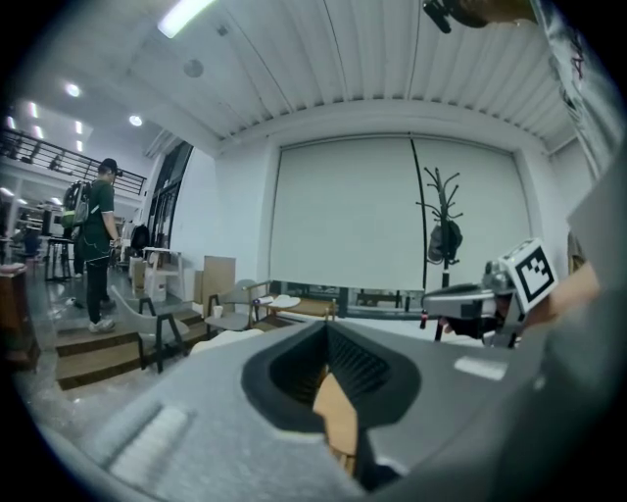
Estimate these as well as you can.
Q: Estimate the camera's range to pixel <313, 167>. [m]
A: 1.698 m
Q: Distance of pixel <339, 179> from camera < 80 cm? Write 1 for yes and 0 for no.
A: 0
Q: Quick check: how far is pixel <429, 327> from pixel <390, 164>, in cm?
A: 178.8 cm
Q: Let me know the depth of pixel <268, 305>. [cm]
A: 105.6 cm
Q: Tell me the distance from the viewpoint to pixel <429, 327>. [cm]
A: 117.1 cm
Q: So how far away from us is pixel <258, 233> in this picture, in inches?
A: 62.3 in
